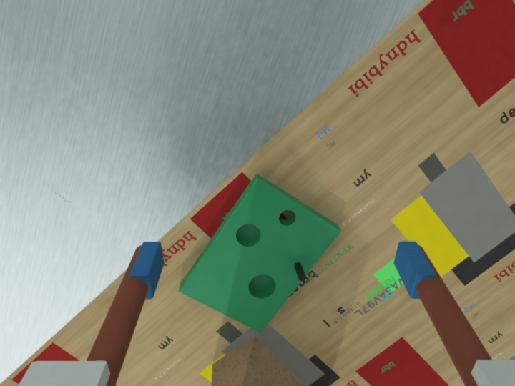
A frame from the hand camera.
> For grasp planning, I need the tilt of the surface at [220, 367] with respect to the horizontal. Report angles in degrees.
90°.
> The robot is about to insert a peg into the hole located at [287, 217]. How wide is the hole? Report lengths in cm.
0.9 cm.
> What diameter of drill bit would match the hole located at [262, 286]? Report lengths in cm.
1.5 cm.
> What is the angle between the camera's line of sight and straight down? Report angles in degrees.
20°.
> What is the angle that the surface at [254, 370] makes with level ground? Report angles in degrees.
68°.
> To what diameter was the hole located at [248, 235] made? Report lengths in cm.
1.3 cm.
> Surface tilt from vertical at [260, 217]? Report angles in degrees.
90°.
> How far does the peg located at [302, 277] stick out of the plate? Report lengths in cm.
1.2 cm.
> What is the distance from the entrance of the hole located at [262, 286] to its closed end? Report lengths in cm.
0.6 cm.
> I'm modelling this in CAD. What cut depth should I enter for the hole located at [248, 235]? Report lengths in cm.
0.6 cm.
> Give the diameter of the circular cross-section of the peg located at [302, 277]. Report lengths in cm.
0.4 cm.
